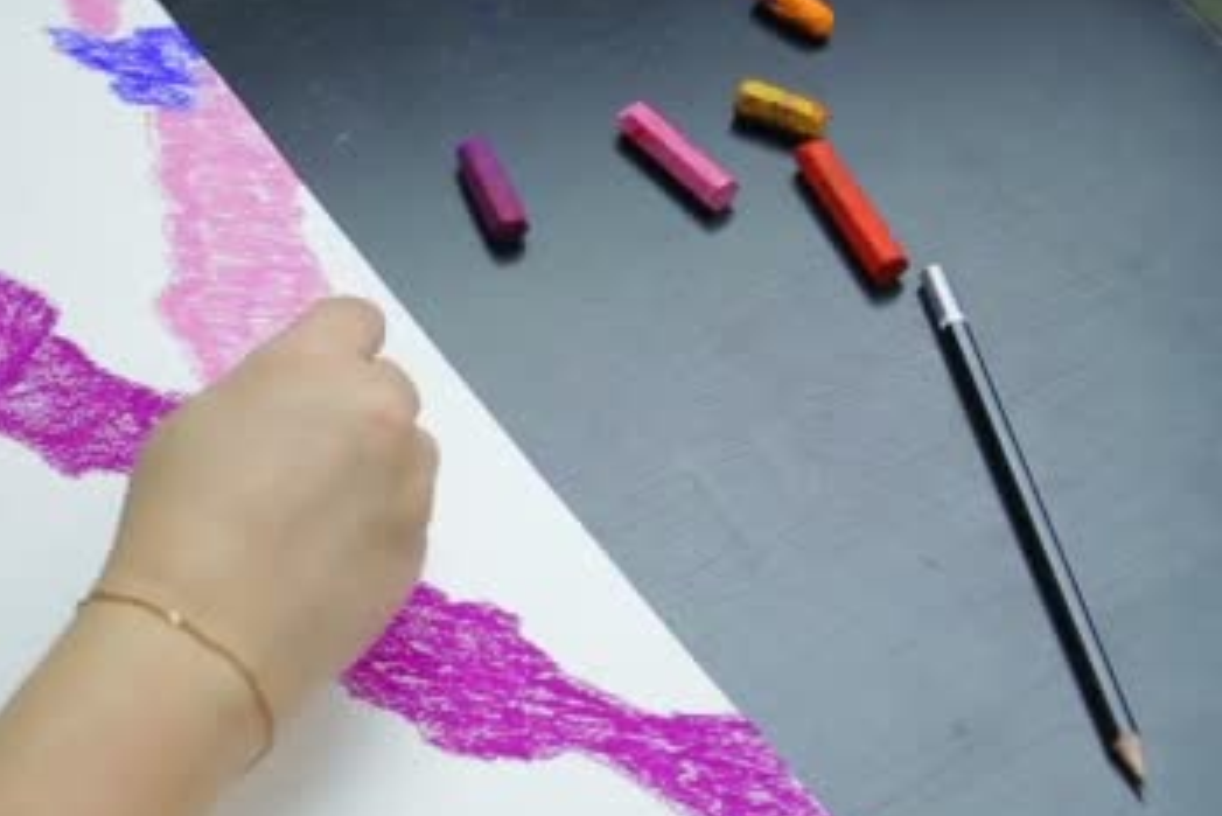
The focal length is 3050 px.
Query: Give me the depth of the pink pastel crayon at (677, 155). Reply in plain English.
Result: Roughly 91.3 cm.
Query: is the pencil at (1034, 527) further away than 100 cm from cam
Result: No
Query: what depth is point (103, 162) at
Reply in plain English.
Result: About 91.7 cm from the camera.
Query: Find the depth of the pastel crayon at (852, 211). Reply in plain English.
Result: I'd say 89.9 cm.
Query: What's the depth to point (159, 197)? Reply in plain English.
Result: Around 90.9 cm.
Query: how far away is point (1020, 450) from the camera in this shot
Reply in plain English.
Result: About 85.8 cm.
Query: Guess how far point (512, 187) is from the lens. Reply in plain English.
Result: About 91.5 cm.
